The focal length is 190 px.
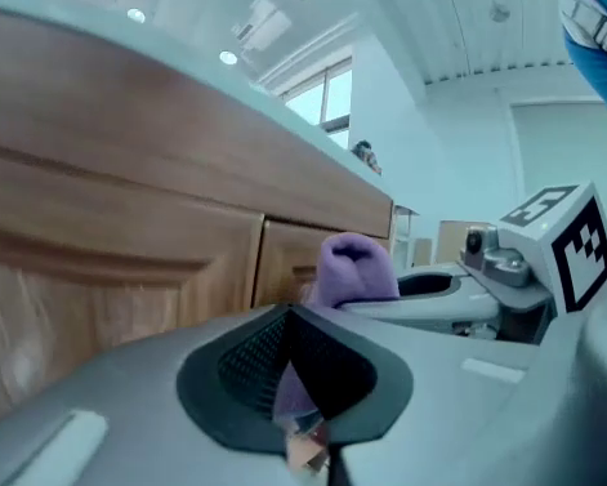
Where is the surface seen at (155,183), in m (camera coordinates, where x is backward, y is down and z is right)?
(-0.085, -0.030, -0.080)

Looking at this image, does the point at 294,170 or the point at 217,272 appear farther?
the point at 294,170

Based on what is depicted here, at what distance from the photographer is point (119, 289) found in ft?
0.281

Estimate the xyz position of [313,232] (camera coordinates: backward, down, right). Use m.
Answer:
(-0.190, -0.010, 0.010)

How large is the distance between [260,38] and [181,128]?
5.727m

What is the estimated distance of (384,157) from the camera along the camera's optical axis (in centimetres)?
264.2

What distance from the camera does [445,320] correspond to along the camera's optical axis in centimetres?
10.0

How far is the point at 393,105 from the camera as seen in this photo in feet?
8.036

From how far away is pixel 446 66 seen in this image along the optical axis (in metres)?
1.590

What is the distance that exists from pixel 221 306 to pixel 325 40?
17.808 ft

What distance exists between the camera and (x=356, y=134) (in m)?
2.920

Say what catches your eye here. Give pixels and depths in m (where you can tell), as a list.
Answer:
- cabinet doors [71, 258]
- cloth [357, 268]: 0.142 m

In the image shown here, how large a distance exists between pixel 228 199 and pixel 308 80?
19.121ft

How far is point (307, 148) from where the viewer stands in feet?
0.545

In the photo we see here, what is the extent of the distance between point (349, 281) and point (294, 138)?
12.5 cm

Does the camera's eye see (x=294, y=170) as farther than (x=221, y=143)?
Yes

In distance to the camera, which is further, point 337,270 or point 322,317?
point 337,270

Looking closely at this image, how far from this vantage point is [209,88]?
0.299 ft
